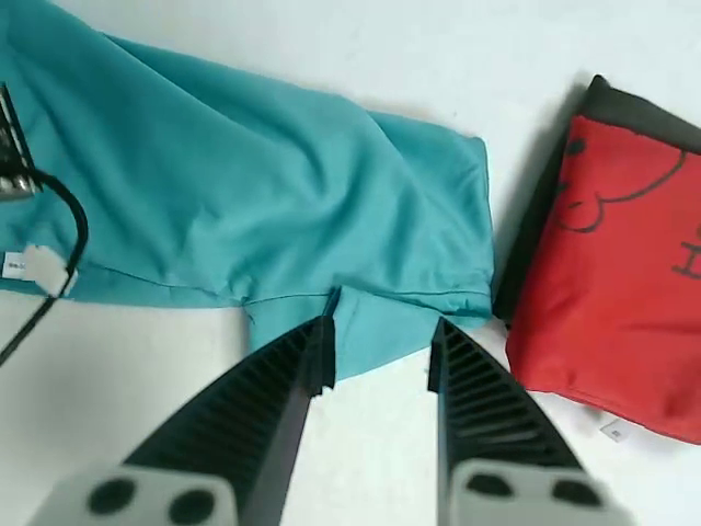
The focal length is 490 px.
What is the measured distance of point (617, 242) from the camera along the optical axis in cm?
24.5

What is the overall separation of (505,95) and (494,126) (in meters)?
0.02

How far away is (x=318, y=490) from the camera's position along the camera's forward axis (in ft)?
0.93

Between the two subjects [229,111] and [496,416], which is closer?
[496,416]

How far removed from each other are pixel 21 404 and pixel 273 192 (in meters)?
0.18

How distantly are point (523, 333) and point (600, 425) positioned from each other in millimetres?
97

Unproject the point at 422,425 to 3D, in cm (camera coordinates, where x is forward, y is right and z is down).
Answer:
(28.4, 3.5, 9.3)

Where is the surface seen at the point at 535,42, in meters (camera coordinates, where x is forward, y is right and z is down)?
(0.273, 0.095, -0.122)

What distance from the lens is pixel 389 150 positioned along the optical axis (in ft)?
0.83

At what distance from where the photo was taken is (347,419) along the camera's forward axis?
0.28m

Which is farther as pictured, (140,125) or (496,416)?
(140,125)

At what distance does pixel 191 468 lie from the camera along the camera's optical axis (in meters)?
0.08

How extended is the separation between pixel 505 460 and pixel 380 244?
0.603ft

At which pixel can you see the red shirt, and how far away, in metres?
(613, 252), 0.245 metres

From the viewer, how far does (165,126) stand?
0.25 meters

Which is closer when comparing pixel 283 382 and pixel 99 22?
pixel 283 382

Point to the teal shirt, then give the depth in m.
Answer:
(253, 186), 0.248 m

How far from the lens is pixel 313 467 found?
28.2 centimetres

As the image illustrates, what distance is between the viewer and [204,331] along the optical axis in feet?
0.90
